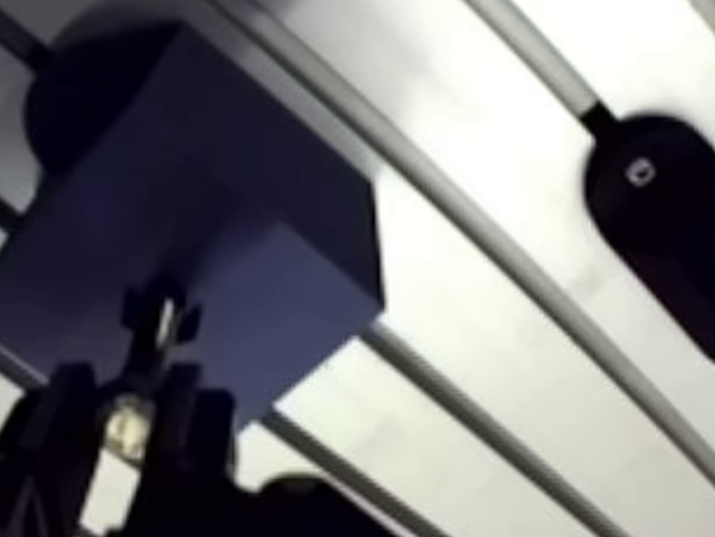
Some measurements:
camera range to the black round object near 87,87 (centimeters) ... 24.2
